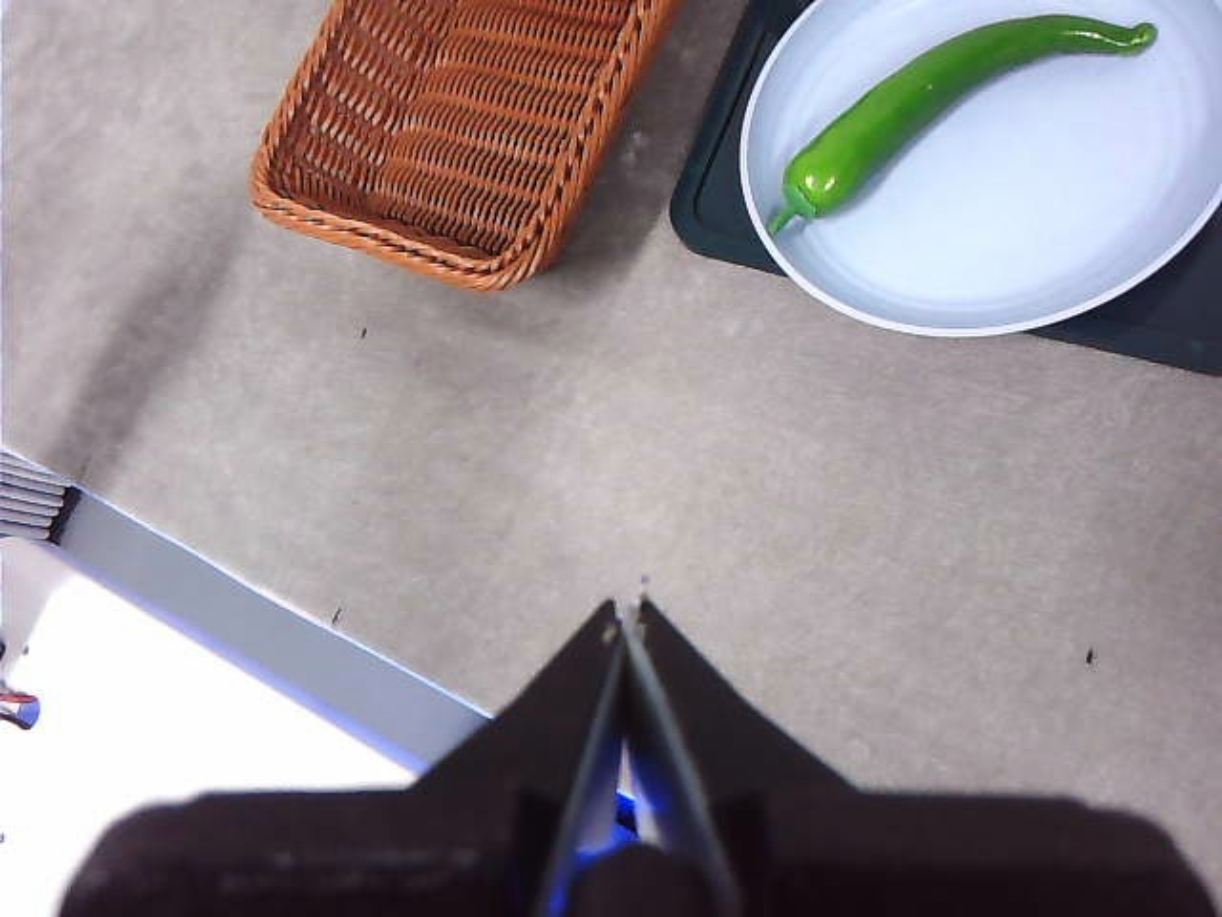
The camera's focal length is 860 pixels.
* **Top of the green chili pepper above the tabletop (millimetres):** 37
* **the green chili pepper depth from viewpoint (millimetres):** 375
